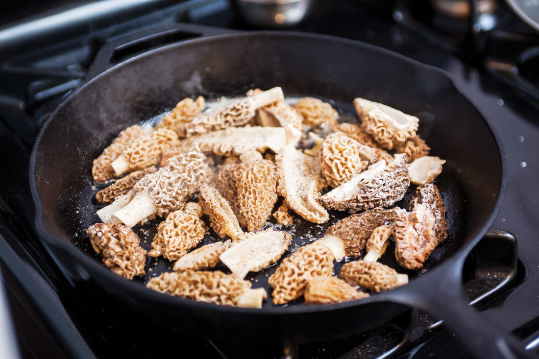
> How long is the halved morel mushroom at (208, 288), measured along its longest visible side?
6.9 centimetres
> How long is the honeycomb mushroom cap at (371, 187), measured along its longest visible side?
6.3 centimetres
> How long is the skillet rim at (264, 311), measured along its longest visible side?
26.3 centimetres
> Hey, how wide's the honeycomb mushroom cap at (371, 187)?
2.7 centimetres
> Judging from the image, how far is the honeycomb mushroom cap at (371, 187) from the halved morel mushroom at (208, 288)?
14.1 centimetres
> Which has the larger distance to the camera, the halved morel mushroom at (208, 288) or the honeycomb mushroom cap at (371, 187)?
the honeycomb mushroom cap
